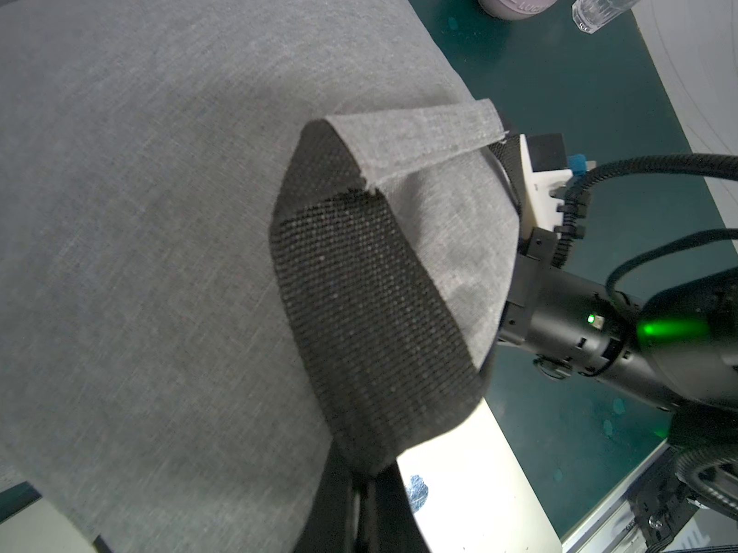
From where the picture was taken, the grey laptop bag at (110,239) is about 9.4 cm away.
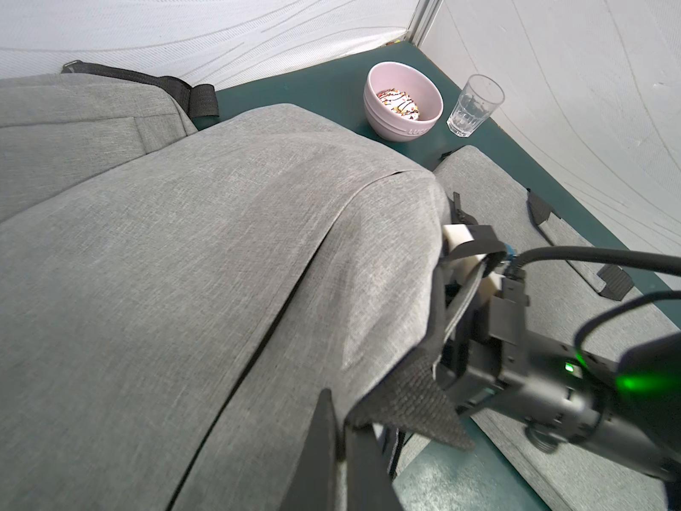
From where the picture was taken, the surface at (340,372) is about 9.5 cm away.
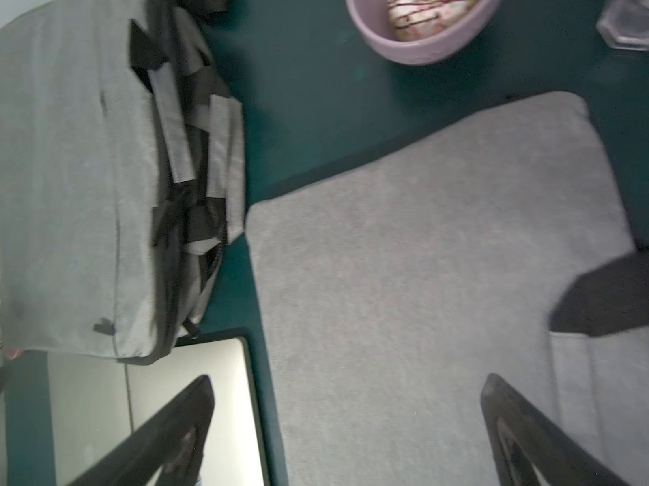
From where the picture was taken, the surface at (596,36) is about 19.5 cm away.
